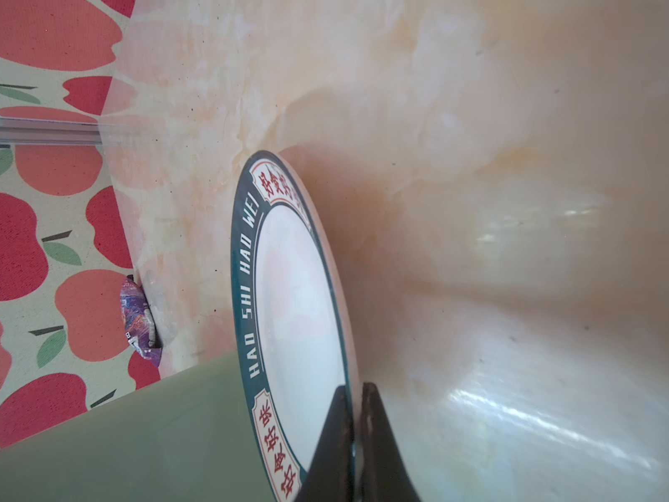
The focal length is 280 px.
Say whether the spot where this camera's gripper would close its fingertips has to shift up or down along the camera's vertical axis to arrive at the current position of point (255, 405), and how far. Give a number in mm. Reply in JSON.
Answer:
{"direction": "down", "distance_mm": 53}

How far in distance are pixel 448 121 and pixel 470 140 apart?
1.1 centimetres

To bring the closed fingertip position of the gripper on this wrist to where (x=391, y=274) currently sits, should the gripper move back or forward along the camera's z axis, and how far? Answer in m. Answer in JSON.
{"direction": "forward", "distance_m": 0.031}

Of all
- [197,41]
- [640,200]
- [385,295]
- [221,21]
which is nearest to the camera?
[640,200]

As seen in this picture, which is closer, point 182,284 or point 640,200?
point 640,200

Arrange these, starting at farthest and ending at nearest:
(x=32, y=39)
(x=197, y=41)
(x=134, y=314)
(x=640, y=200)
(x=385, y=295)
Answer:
1. (x=134, y=314)
2. (x=32, y=39)
3. (x=197, y=41)
4. (x=385, y=295)
5. (x=640, y=200)

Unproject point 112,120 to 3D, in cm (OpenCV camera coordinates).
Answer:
(-37.5, -20.8, 49.6)

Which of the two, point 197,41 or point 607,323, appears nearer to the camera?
point 607,323

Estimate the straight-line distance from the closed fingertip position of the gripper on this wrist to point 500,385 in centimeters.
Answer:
5.5

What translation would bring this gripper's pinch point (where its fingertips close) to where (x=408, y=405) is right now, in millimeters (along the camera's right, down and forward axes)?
(30, 22, 40)

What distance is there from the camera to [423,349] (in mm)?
123

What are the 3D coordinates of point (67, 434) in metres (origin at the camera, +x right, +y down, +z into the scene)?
(-0.168, 0.108, 0.192)

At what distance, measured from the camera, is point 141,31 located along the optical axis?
309 mm

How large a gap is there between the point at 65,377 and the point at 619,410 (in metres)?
0.857

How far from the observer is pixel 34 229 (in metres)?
0.593

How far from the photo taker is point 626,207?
68 mm

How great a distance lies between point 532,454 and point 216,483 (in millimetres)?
205

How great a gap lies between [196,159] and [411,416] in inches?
10.23

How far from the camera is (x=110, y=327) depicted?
2.193 feet

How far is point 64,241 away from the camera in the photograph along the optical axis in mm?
621

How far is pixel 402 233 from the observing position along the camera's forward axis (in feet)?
0.390

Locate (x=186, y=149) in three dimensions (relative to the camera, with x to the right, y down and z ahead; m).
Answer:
(-0.142, -0.092, 0.278)

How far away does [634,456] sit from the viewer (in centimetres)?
7.7

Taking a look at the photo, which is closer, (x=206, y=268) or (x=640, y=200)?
(x=640, y=200)

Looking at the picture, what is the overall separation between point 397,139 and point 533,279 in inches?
2.70

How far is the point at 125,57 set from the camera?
366mm

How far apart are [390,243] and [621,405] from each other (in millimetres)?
87
